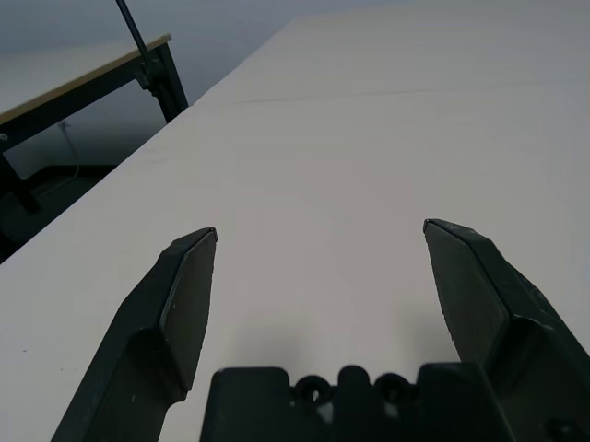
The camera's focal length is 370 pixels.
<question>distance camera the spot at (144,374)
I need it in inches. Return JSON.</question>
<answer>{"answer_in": 3.1}</answer>
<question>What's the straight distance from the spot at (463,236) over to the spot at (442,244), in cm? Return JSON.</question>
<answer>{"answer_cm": 1.0}</answer>
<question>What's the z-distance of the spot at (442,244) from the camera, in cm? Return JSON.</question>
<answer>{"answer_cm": 11.0}</answer>
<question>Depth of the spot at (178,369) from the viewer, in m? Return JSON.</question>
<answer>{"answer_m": 0.084}</answer>
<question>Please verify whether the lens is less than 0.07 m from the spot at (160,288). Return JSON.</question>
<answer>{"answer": false}</answer>
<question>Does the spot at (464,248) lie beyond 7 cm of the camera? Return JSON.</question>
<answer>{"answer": true}</answer>
